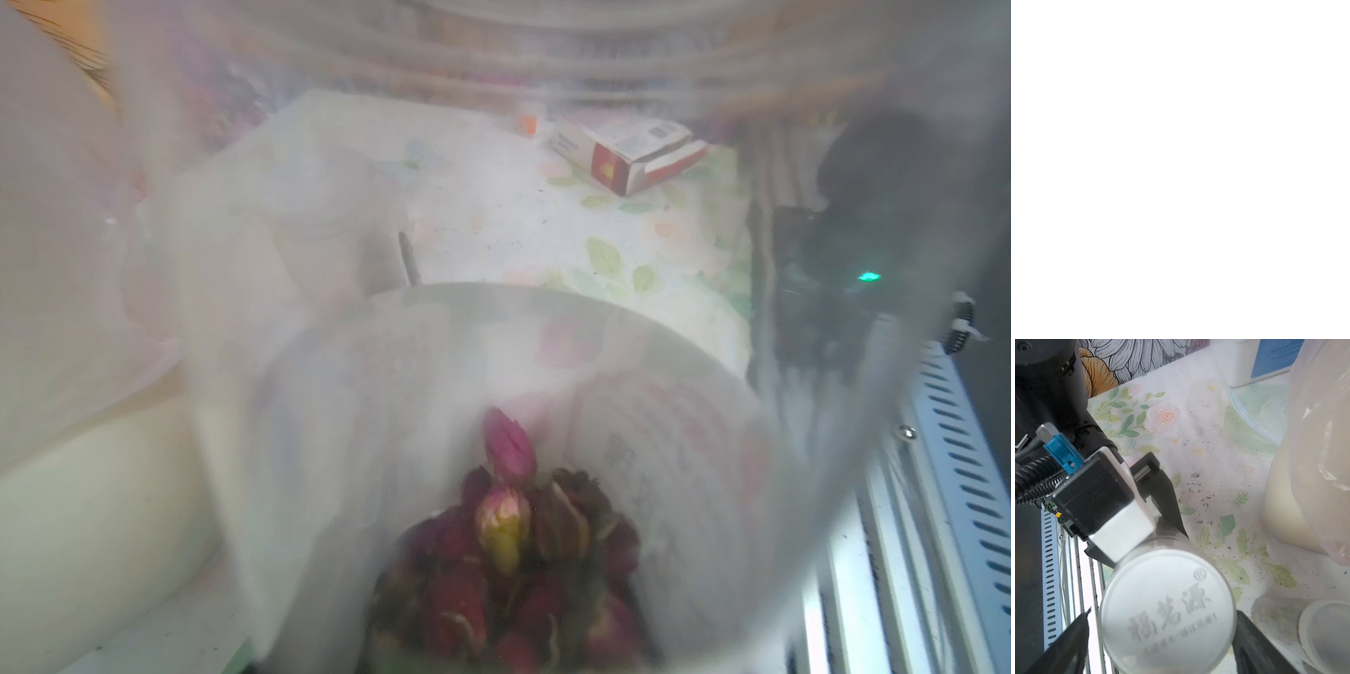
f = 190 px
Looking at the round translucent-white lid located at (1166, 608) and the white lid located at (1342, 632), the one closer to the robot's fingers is the round translucent-white lid.
